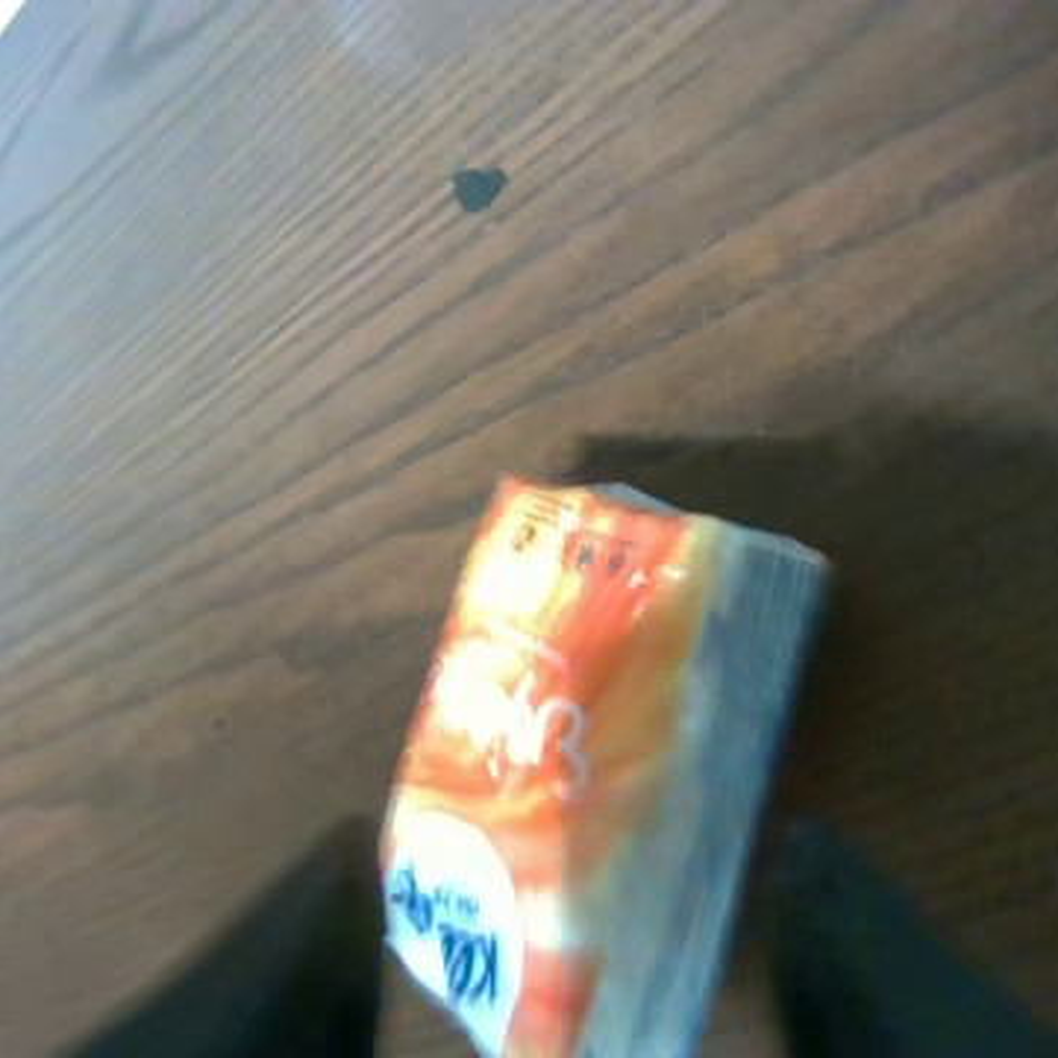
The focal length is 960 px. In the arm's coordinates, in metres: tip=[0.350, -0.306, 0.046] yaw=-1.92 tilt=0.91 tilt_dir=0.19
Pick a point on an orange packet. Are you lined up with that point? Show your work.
Orange packet: at (583, 774)
Going straight down, the gripper lands at: (564, 866)
Offset right in the picture ≈ 0.001 m
Offset up in the picture ≈ 0.009 m
Picture right, in the arm's axes = (cos(yaw), sin(yaw)) = (cos(-1.92), sin(-1.92)) = (-0.342, -0.940)
Picture up, in the arm's axes = (-sin(yaw), cos(yaw)) = (0.940, -0.342)
Move = offset right × picture right + offset up × picture up = 0.001 × (-0.342, -0.940) + 0.009 × (0.940, -0.342) = (0.008, -0.004) m
Goal = tip + move = (0.350, -0.306) + (0.008, -0.004) = (0.358, -0.310) m
Length of the move = √(0.008² + (-0.004)²) = 0.009 m
Lined up (within 0.02 m)? 0.009 < 0.02, so yes
